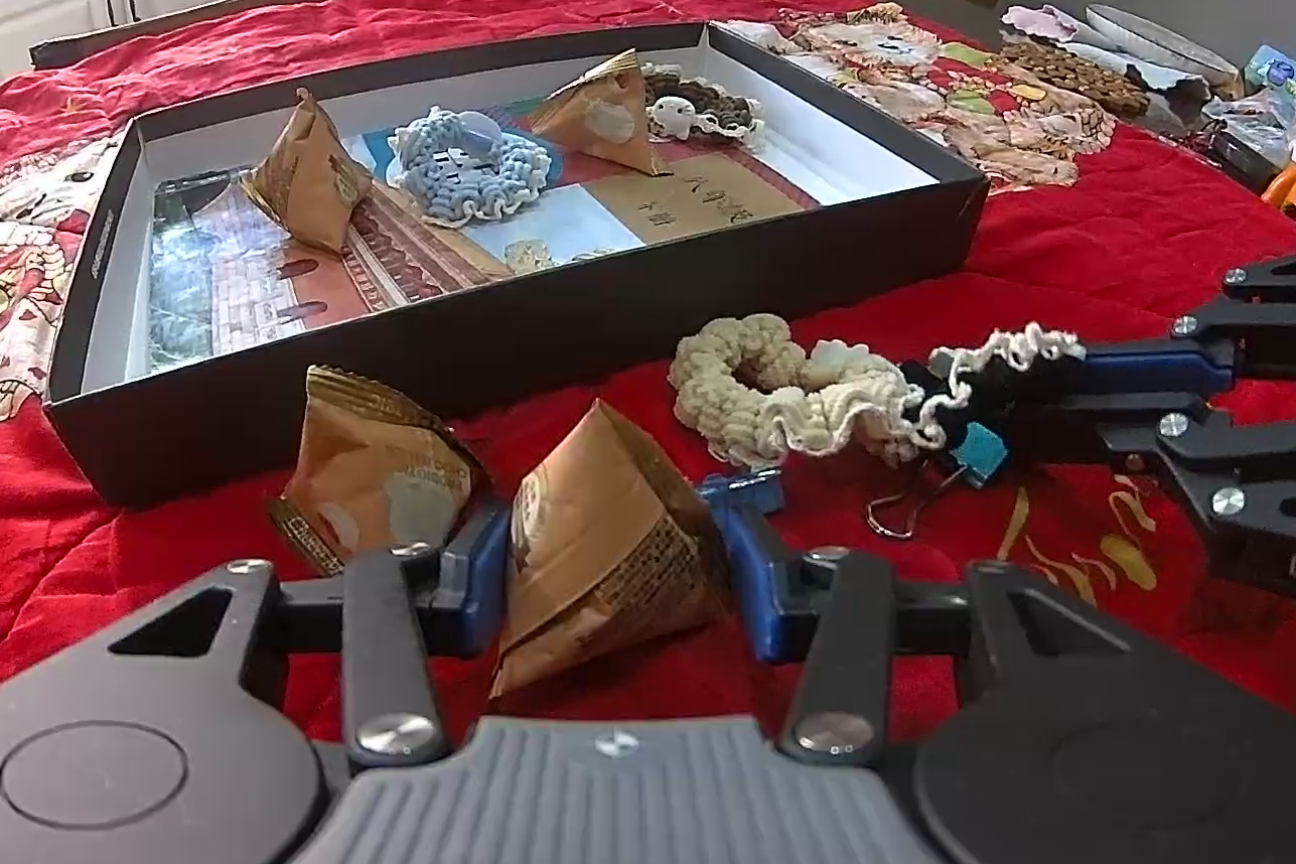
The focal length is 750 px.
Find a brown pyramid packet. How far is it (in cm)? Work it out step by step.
Position in the image: (604, 534)
Endpoints: (546, 457), (615, 650)
Size in pixels = √((615 - 546)² + (650 - 457)²) = 205 px
Real size ≈ 3.8 cm
Depth = focal length · real size / size in pixels = 750 · 3.8 / 205 = 13.9 cm
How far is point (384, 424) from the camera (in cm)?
16.2
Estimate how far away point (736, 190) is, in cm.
31.1
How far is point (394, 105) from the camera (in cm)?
35.2
